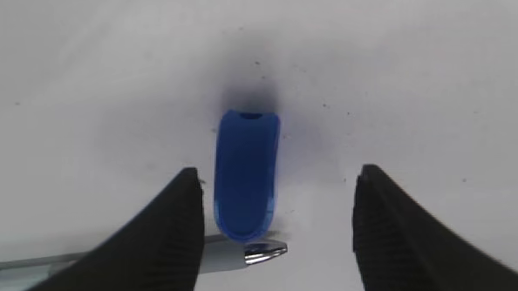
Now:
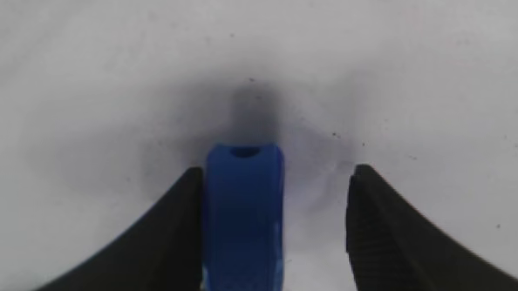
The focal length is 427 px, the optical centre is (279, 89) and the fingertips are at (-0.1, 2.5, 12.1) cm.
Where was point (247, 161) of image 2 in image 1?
[251, 122]
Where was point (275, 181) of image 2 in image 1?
[271, 138]
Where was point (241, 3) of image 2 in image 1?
[248, 1]
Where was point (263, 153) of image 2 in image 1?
[264, 117]
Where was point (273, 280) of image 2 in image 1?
[265, 210]
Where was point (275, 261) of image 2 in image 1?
[267, 198]
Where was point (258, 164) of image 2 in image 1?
[259, 125]
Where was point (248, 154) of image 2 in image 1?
[253, 117]
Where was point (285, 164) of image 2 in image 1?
[281, 126]
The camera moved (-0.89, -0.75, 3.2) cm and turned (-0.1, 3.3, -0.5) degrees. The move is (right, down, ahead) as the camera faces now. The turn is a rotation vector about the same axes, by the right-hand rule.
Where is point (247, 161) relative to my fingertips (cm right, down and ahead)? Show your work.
Same point in image 1: (251, 122)
Lens distortion: small
Without the rotation = (251, 122) rotated by (0.1, -3.3, 0.5) degrees = (226, 121)
Parallax in y = 121 - 161 = -40 px
Pixels from centre = 121 - 89 = 32 px
Depth = (focal length * move down - pixels from centre * move ahead) / parallax = (427 * (-0.75) - 32 * 3.2) / (-40) = (-320.25 - 102.4) / (-40) = -422.65 / (-40) = 10.6 cm
Right of the camera = (x - centre x) * depth / focal length = (247 - 279) * 10.6 / 427 = -0.8 cm
Down from the camera = (y - centre y) * depth / focal length = (161 - 89) * 10.6 / 427 = 1.8 cm
From the fingertips = (right, down, depth) - fingertips = (-0.8, 1.8, 10.6) - (-0.1, 2.5, 12.1) = (-0.7, -0.7, -1.5) cm
Is that point where the fingertips would close? maybe
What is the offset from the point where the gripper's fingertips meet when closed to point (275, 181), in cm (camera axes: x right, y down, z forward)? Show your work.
Same point in image 1: (271, 138)
Lens distortion: small
Without the rotation = (271, 138) rotated by (0.1, -3.3, 0.5) degrees = (246, 137)
Parallax in y = 137 - 181 = -44 px
Pixels from centre = 137 - 89 = 48 px
Depth = (focal length * move down - pixels from centre * move ahead) / parallax = (427 * (-0.75) - 48 * 3.2) / (-44) = (-320.25 - 153.6) / (-44) = -473.85 / (-44) = 10.8 cm
Right of the camera = (x - centre x) * depth / focal length = (275 - 279) * 10.8 / 427 = -0.1 cm
Down from the camera = (y - centre y) * depth / focal length = (181 - 89) * 10.8 / 427 = 2.3 cm
From the fingertips = (right, down, depth) - fingertips = (-0.1, 2.3, 10.8) - (-0.1, 2.5, 12.1) = (0.0, -0.2, -1.3) cm
Is that point where the fingertips would close? yes
